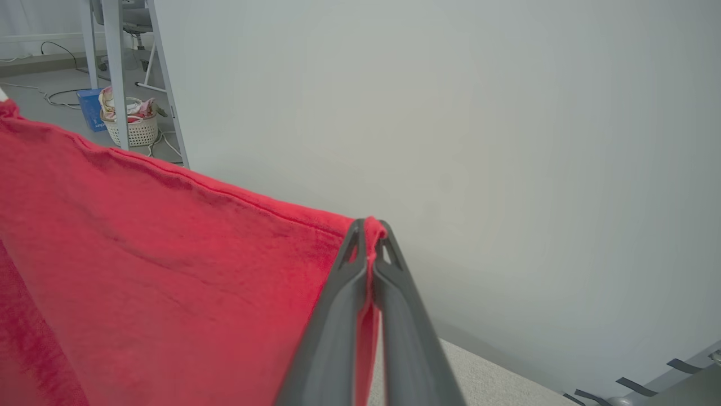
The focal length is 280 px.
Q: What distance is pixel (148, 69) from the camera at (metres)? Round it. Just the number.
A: 2.20
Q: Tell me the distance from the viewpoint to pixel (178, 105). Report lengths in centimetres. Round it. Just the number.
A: 72
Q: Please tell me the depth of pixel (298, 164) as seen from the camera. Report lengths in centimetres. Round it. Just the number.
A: 61
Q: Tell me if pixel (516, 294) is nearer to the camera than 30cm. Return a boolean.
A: False
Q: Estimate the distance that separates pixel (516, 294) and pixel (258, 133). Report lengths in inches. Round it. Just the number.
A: 24
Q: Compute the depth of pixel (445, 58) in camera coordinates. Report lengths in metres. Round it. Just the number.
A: 0.38
